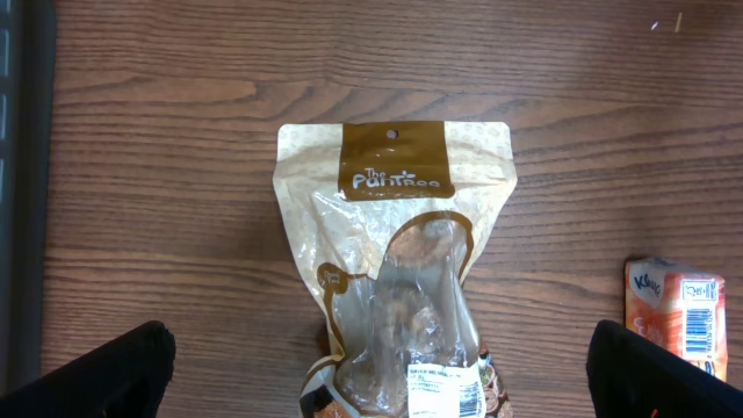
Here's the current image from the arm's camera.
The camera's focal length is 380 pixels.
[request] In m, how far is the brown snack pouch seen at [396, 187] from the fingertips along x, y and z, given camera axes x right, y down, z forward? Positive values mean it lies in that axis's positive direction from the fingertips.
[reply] (0.015, -0.047, 0.132)
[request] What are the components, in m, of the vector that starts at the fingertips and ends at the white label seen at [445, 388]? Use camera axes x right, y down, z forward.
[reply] (0.045, 0.076, 0.134)
